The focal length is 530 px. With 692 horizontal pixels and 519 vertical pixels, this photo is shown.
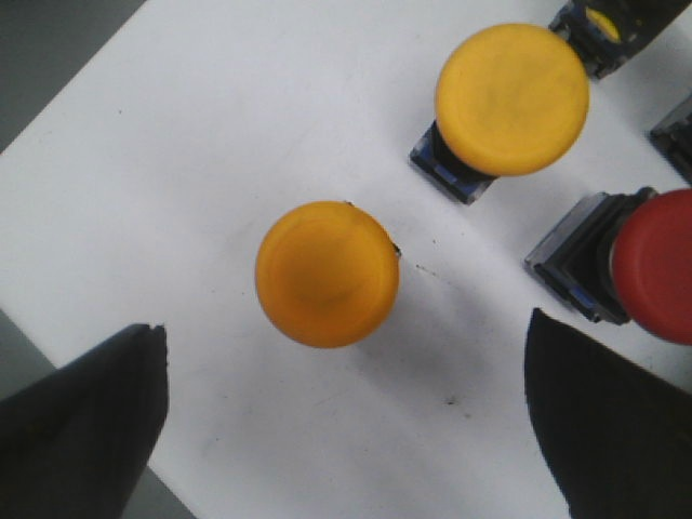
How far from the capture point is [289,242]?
13.7cm

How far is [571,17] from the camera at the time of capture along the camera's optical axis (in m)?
0.187

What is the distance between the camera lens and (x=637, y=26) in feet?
0.550

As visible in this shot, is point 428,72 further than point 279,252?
Yes

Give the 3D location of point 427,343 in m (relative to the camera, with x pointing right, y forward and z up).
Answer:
(0.032, 0.208, -0.042)

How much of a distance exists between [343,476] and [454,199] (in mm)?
117

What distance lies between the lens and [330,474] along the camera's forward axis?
209 mm

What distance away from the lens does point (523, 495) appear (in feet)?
0.673

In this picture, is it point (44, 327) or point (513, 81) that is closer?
point (513, 81)

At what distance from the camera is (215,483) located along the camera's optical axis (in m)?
0.212

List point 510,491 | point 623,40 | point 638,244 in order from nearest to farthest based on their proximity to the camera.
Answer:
point 638,244
point 623,40
point 510,491

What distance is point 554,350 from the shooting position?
9.7 cm

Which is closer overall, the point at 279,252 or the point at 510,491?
the point at 279,252

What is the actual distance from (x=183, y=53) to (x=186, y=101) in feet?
0.063

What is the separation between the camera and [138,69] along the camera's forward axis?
0.215 metres

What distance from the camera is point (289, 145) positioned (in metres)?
0.212

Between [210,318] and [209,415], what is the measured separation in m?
0.039

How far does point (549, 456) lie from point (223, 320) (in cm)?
14.6

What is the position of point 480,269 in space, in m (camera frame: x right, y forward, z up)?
(0.052, 0.207, -0.013)

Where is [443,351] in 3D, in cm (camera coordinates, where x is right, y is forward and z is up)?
(3.8, 20.7, -4.5)

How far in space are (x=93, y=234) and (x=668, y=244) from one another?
0.200 metres

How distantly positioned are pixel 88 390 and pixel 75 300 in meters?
0.160

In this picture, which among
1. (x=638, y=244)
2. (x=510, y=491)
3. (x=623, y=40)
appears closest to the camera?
(x=638, y=244)
